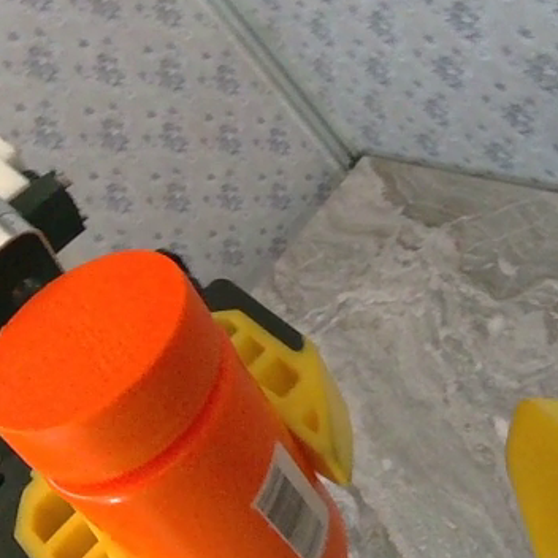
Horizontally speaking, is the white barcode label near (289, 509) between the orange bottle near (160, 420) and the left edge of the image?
No
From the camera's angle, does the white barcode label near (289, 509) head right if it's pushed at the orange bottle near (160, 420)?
No
